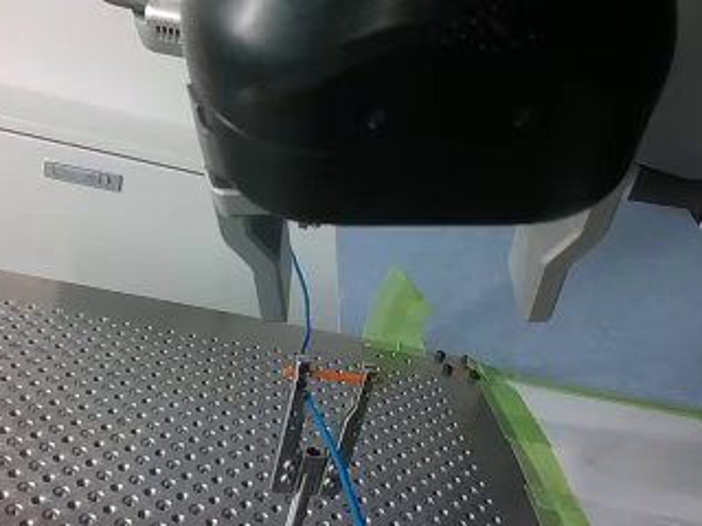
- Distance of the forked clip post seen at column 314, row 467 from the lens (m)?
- ~0.285 m
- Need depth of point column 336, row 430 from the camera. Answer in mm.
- ~531 mm
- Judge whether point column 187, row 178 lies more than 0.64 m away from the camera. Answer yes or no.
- yes
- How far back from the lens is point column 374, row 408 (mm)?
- ~578 mm
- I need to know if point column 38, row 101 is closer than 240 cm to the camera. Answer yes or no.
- yes
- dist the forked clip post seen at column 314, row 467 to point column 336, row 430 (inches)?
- ~9.9 in
